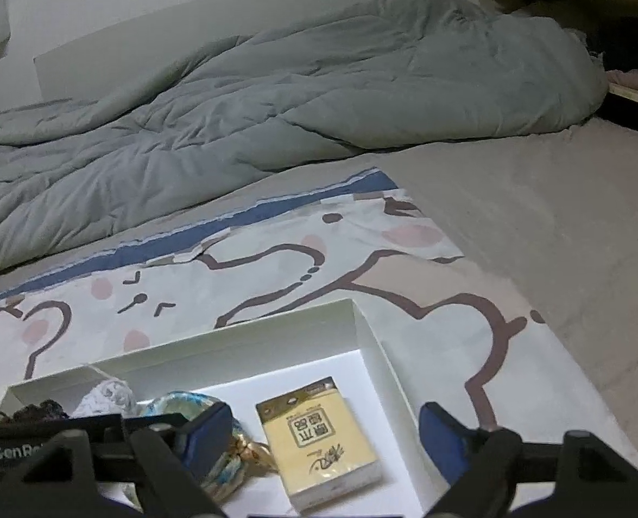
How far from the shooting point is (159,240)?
0.55 m

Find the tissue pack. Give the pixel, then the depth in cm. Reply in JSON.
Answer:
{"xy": [320, 443], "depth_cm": 20.8}

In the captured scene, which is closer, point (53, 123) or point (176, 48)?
point (53, 123)

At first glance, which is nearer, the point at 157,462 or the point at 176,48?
the point at 157,462

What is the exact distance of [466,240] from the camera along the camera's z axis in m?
0.43

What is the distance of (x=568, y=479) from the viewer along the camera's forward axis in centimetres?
5.7

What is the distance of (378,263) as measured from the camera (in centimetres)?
38.4

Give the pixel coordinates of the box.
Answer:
(374, 334)

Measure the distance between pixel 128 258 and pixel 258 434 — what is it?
36.6cm

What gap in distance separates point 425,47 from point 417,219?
2.059 ft

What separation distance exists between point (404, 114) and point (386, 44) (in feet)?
1.04

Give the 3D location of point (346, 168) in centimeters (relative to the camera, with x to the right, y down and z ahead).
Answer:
(4.4, -15.0, 65.9)

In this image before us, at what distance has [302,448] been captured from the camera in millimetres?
208

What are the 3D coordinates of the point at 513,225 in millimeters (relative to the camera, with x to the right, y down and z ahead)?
(233, -46, 448)

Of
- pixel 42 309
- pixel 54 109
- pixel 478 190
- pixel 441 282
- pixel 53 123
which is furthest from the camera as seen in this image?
pixel 54 109

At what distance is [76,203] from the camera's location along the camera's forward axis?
61.4 centimetres

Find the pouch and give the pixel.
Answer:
(222,464)

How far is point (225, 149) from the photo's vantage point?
2.187ft

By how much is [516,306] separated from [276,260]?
253 millimetres

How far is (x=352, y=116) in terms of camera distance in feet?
2.25
